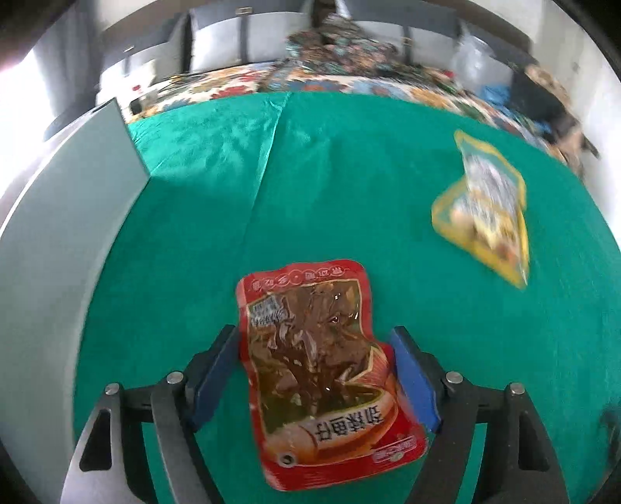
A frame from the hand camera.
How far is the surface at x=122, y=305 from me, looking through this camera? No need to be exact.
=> Its depth is about 12 cm.
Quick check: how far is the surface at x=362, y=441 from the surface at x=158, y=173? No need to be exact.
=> They're about 26 cm apart.
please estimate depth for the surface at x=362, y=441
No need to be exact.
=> About 8 cm from the camera.
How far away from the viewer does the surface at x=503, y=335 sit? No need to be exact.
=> 11 cm from the camera.
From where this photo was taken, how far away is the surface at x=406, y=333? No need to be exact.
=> Roughly 10 cm.
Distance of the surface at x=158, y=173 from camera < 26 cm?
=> yes
